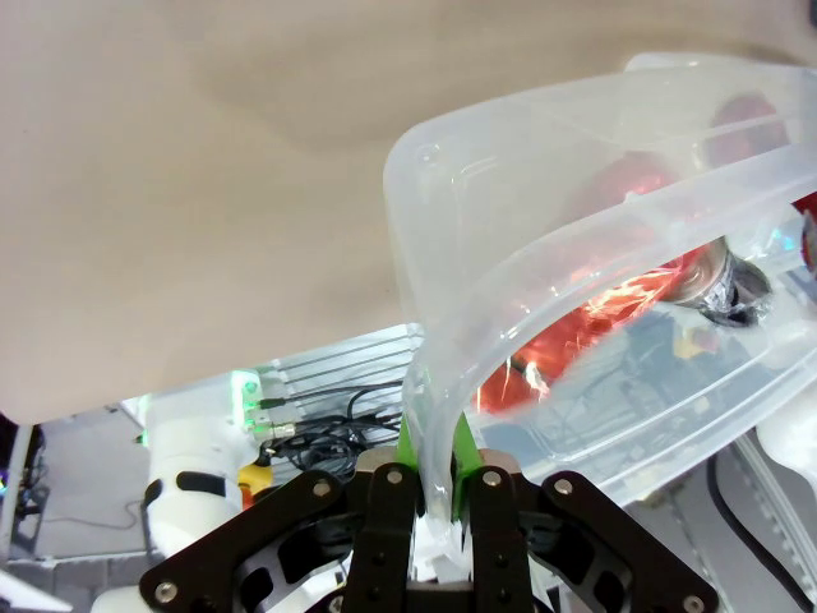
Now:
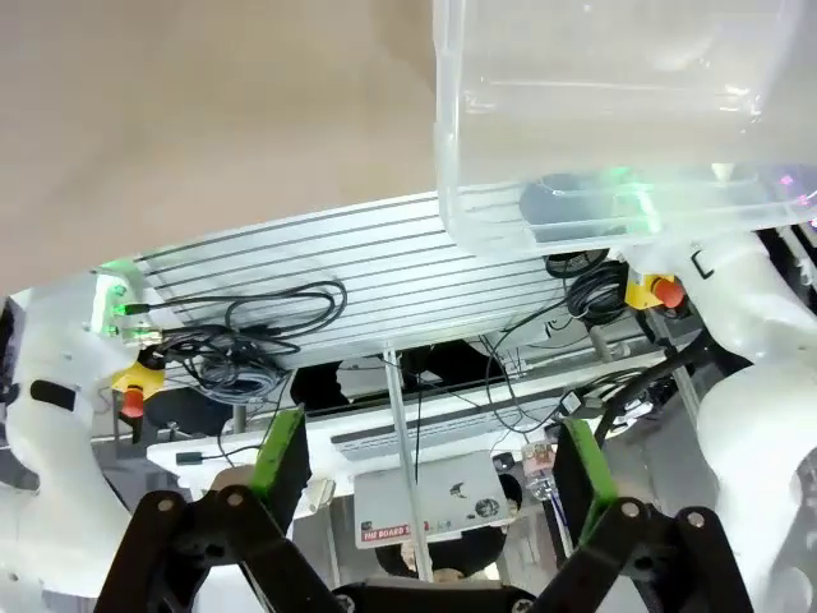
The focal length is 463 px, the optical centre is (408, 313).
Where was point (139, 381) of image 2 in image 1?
[247, 478]
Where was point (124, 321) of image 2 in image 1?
[257, 415]
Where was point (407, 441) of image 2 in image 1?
hidden
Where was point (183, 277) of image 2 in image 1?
[311, 372]
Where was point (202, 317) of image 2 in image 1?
[321, 410]
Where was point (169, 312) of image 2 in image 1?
[293, 406]
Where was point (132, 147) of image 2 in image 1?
[381, 242]
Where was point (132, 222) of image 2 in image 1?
[354, 309]
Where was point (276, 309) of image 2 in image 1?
[388, 398]
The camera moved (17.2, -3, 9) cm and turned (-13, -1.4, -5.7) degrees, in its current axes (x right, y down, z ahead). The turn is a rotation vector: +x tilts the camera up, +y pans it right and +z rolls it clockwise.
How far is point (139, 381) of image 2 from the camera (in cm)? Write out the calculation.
Match in image 1: (247, 478)
Lens distortion: too large to triangulate
Estimated depth ≈ 65.3 cm
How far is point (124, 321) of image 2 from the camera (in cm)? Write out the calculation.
Match in image 1: (257, 415)
Lens distortion: too large to triangulate
Estimated depth ≈ 52.1 cm
